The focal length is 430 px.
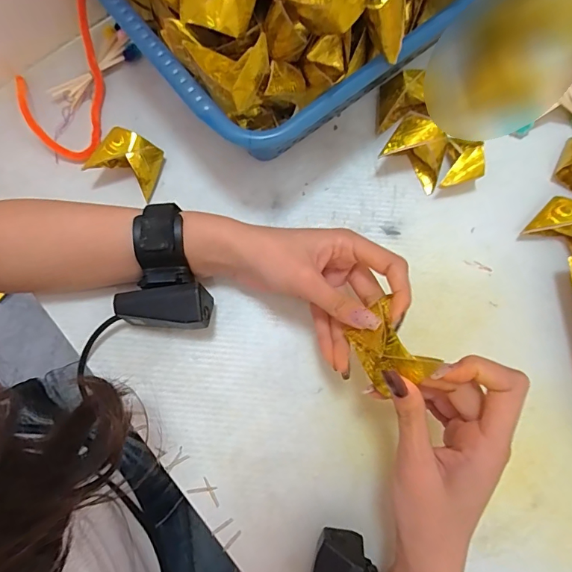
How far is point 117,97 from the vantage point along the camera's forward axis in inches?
15.91

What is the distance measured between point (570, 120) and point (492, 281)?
17.0cm

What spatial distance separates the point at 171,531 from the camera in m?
0.45

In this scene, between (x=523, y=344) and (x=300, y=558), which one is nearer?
(x=300, y=558)

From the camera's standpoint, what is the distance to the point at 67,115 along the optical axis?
1.299ft

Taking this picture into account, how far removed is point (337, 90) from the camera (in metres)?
0.31

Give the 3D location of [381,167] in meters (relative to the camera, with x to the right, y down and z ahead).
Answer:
(0.086, -0.107, 0.384)

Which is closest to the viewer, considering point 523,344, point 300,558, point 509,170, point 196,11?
point 196,11

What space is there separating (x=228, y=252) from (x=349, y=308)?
96mm

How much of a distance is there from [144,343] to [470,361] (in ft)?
0.82

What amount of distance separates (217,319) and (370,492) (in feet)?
0.59

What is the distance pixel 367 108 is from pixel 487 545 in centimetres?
37.6

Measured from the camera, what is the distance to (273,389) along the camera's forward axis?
0.34m

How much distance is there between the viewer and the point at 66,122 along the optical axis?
1.297 feet

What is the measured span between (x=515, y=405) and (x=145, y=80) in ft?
1.34

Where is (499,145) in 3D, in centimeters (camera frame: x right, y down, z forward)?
(19.4, -12.7, 38.5)

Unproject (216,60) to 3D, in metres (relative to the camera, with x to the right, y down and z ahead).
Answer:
(-0.050, -0.165, 0.311)

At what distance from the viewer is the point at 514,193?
1.242 feet

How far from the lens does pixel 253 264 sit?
30.7 cm

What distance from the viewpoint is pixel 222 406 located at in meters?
0.34

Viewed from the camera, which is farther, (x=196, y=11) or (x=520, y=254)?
(x=520, y=254)

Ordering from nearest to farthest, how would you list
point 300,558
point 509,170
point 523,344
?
1. point 300,558
2. point 523,344
3. point 509,170

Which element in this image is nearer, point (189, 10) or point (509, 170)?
point (189, 10)
